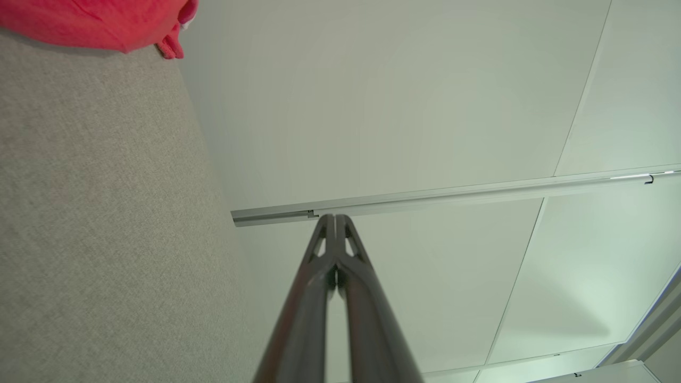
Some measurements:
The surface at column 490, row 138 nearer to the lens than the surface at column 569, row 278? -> yes
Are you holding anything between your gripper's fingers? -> No, there is nothing between my gripper's fingers.
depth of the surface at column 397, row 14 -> 497 millimeters
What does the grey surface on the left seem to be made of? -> It seems to be made of woven fabric.
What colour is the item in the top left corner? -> Bright red
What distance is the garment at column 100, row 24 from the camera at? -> 156 millimeters
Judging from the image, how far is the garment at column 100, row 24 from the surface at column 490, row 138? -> 701 millimeters
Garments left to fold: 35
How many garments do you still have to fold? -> I still have 35 garments to fold.
